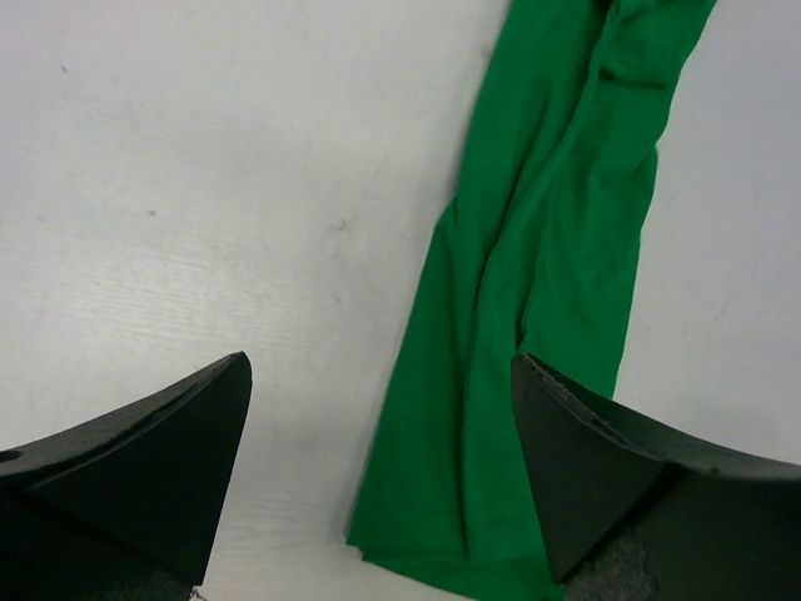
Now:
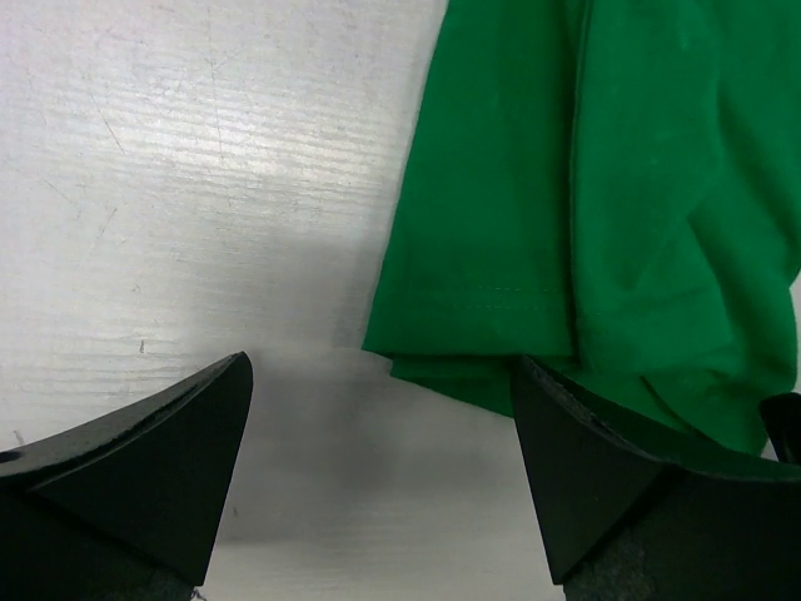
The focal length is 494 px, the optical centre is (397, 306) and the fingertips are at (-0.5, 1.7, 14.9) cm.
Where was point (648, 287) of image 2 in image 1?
[503, 510]
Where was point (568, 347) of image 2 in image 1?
[462, 546]
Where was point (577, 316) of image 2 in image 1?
[466, 528]
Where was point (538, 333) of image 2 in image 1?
[446, 538]
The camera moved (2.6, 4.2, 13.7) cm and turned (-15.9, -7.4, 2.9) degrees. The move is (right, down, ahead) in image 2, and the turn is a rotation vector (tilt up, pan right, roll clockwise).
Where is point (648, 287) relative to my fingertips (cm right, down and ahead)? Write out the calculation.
In image 1: (503, 510)
Lens distortion: small
Corrected for the turn = (503, 510) rotated by (15.9, 7.4, -2.9) degrees = (569, 360)
Shift in x = 569 − 648 = -79 px
Pixels from centre = 569 − 397 = 172 px
Depth = (focal length × move right − pixels from centre × move ahead) ÷ shift = (494 × 2.6 − 172 × 13.7) ÷ (-79) = (1284.4 − 2356.4) ÷ (-79) = -1072 ÷ (-79) = 13.6 cm
Right of the camera = (x − centre x) × depth ÷ focal length = (648 − 397) × 13.6 ÷ 494 = 6.9 cm
Down from the camera = (y − centre y) × depth ÷ focal length = (287 − 306) × 13.6 ÷ 494 = -0.5 cm
From the fingertips = (right, down, depth) − fingertips = (6.9, -0.5, 13.6) − (-0.5, 1.7, 14.9) = (7.4, -2.2, -1.3) cm
Between the fingers? no
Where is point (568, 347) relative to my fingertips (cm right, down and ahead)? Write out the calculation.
In image 1: (462, 546)
Lens distortion: too large to triangulate
Depth by eye ≈ 15.0 cm
Right of the camera = (x − centre x) × depth ÷ focal length = (568 − 397) × 15.0 ÷ 494 = 5.2 cm
Down from the camera = (y − centre y) × depth ÷ focal length = (347 − 306) × 15.0 ÷ 494 = 1.2 cm
From the fingertips = (right, down, depth) − fingertips = (5.2, 1.2, 15.0) − (-0.5, 1.7, 14.9) = (5.7, -0.5, 0.1) cm
Between the fingers? no
